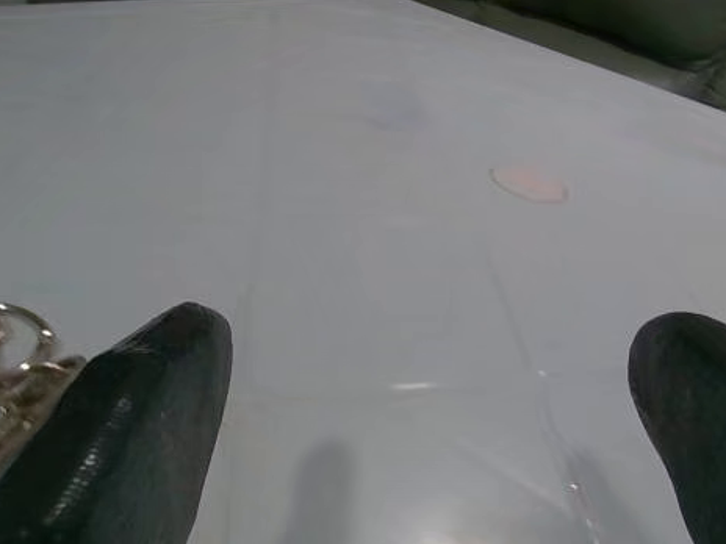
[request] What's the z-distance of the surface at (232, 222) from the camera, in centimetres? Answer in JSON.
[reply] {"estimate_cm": 27.3}
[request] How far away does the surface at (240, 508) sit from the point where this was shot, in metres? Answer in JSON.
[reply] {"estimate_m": 0.158}
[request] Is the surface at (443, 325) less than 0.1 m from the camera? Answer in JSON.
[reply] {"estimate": false}
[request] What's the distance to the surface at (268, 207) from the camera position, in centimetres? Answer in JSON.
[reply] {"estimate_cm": 29.0}
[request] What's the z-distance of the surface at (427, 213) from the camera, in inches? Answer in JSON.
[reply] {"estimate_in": 12.4}
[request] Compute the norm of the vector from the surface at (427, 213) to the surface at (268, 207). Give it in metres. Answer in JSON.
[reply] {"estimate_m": 0.079}
